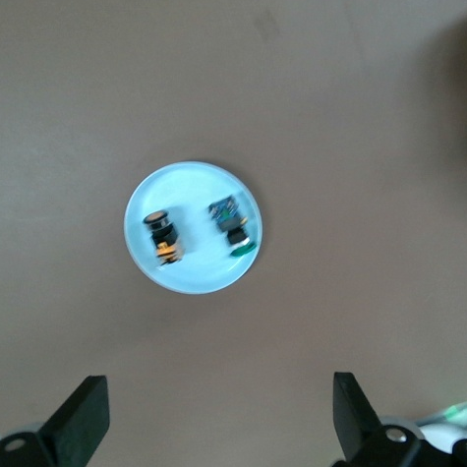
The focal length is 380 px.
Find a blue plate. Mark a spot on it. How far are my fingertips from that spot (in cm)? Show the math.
Where the fingertips would meet: pixel (223, 381), depth ≈ 16.4 cm
Blue plate: pixel (183, 189), depth ≈ 51.4 cm
Ahead = object depth - fingertip depth = 51.4 - 16.4 = 35.0 cm
Right of the fingertips ≈ -7.5 cm
Down from the fingertips ≈ -12.7 cm
Straight-line distance = √(ahead² + right² + down²) = √(35.0² + (-7.5)² + (-12.7)²) = 38.0 cm
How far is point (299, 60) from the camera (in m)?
0.464
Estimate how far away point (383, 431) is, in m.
0.107
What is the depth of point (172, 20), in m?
0.453
